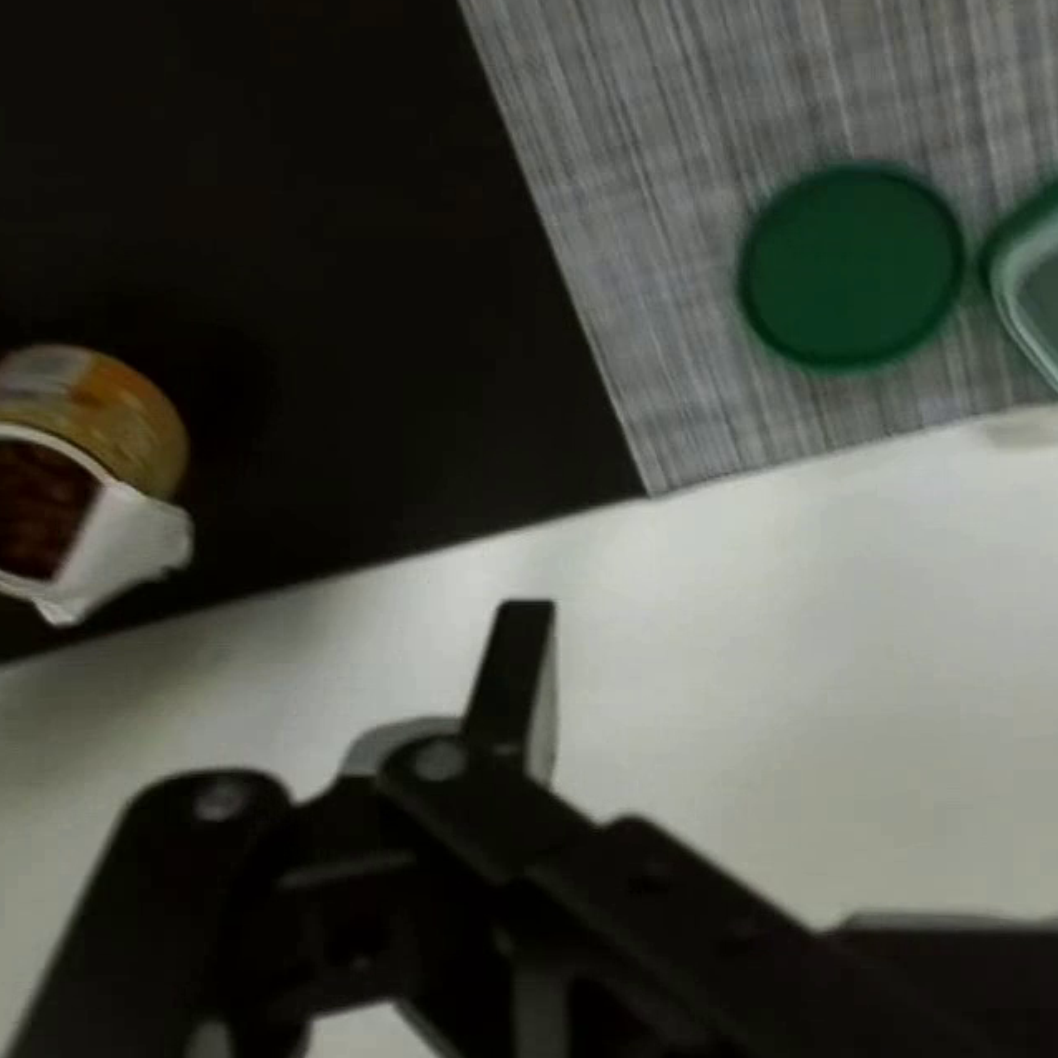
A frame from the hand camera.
The true width of the round green disc located at (851, 266) is 8.5 centimetres.
Measured from the camera, the round green disc located at (851, 266) is 46.2 centimetres away.
